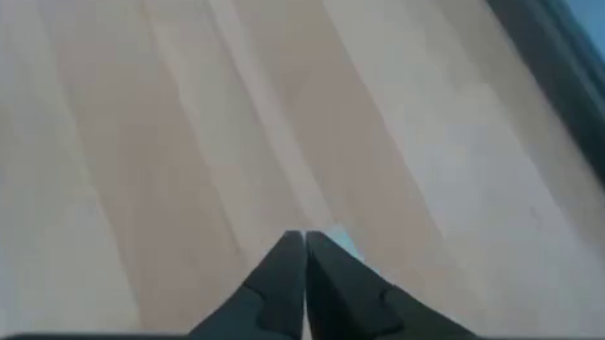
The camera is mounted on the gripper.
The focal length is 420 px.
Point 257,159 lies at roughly 194 millimeters from the camera.
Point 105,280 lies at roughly 161 millimeters from the camera.
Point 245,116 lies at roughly 200 millimeters from the camera.
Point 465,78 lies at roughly 241 millimeters from the camera.
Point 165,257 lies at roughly 170 millimeters from the camera.
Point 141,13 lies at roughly 205 millimeters from the camera.
